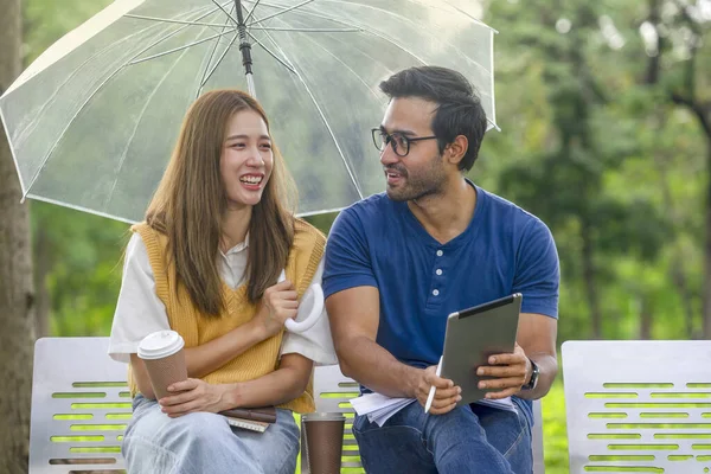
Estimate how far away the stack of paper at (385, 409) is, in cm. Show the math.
Endpoints: (349, 402), (413, 400)
Real size ≈ 23.6 cm
Size in pixels = √((413 - 349)² + (402 - 400)²) = 64 px
Focal length ≈ 2110 px
Depth = focal length × real size / size in pixels = 2110 × 23.6 / 64 = 778.1 cm
